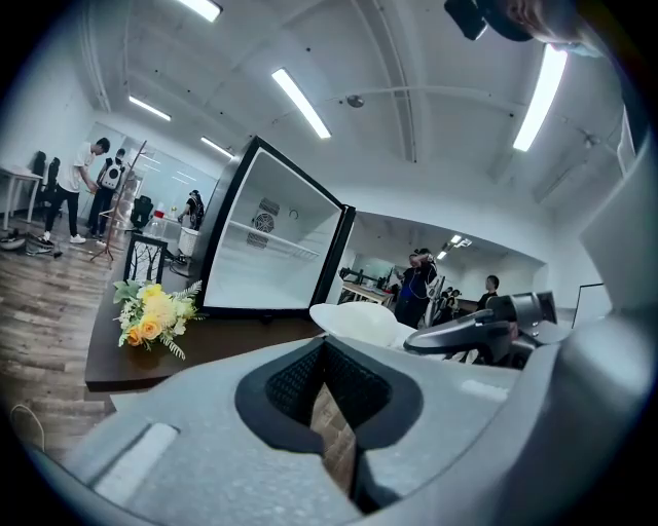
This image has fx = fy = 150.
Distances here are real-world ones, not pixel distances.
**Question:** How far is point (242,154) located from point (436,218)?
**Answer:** About 294 cm.

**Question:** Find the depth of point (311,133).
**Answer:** About 280 cm.

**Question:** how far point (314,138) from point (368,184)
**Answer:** About 163 cm.

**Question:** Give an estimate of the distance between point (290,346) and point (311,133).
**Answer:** About 394 cm.

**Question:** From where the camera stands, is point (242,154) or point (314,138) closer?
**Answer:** Point (242,154).

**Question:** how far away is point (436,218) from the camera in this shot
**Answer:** About 232 cm.

